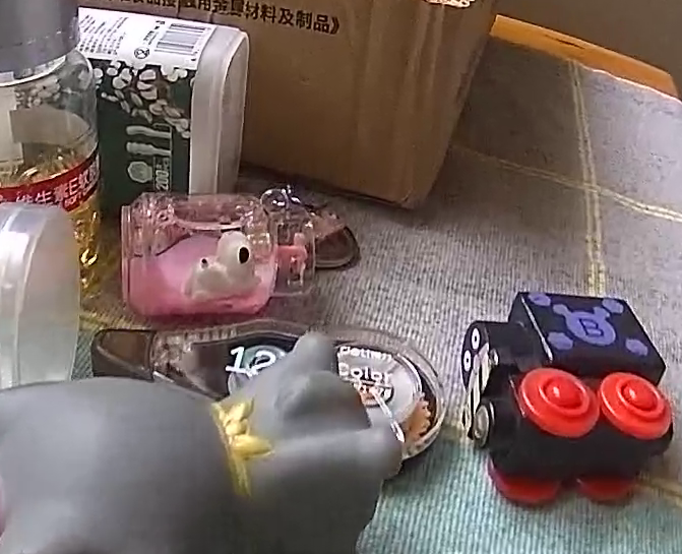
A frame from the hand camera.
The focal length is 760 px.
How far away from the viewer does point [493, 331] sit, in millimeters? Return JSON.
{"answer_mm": 185}
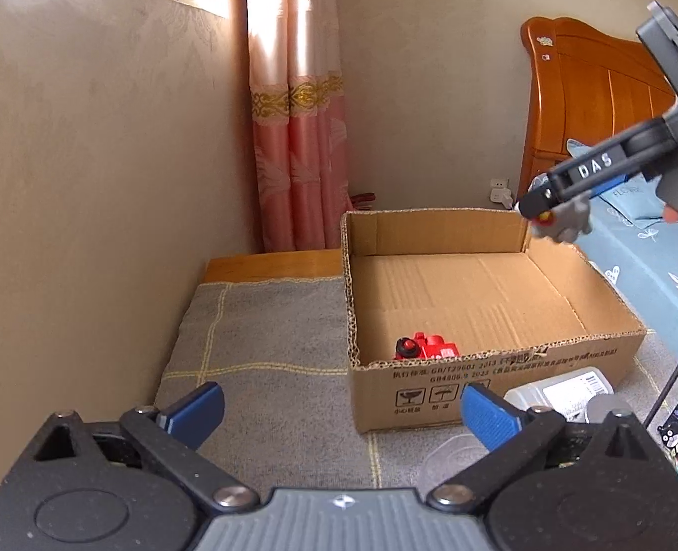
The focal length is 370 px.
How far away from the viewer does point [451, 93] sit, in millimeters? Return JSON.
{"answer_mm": 1214}
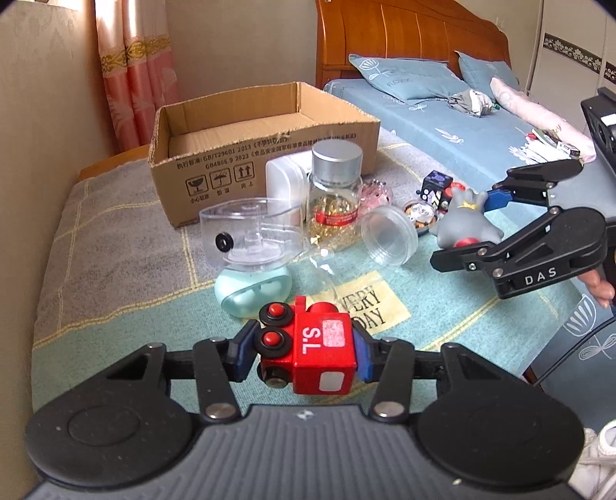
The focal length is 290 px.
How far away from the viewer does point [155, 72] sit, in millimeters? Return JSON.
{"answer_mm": 594}
